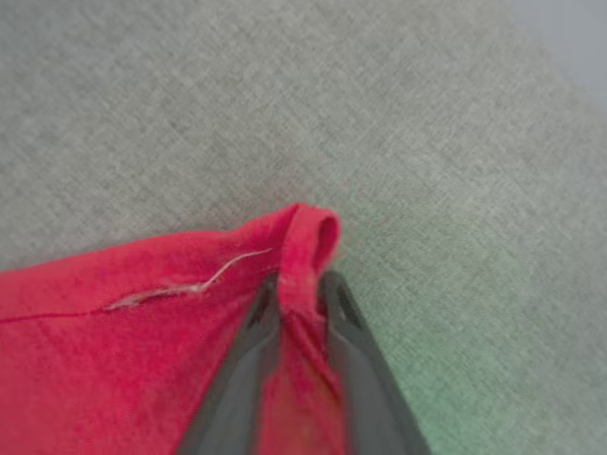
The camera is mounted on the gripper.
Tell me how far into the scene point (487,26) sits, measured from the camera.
12.7 cm

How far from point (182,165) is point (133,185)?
1.8 cm

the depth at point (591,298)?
12.8 cm

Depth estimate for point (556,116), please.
12.9 cm

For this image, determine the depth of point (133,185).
10.7 cm

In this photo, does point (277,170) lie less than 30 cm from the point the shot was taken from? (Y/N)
Y

